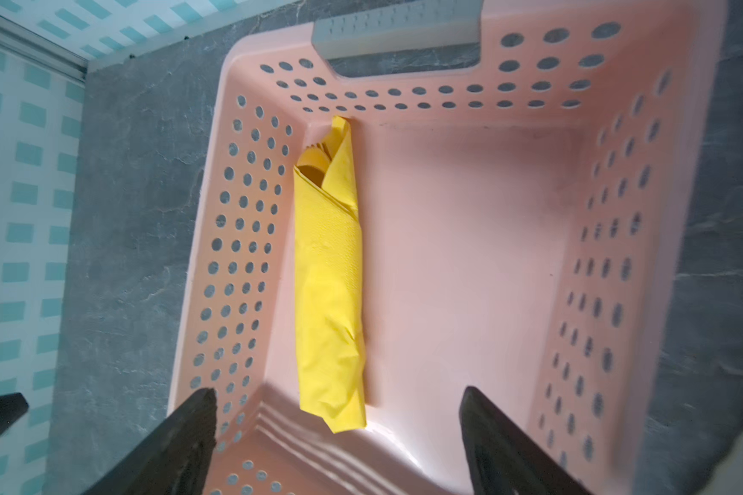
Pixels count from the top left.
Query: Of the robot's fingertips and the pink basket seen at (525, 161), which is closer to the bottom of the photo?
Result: The robot's fingertips are closer to the bottom edge than the pink basket seen at (525, 161).
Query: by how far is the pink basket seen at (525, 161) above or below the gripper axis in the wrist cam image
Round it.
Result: That's 5 cm up, gripper frame.
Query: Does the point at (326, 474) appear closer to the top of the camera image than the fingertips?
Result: No.
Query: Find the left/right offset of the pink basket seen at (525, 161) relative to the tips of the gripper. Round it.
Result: It comes to 11 cm right.
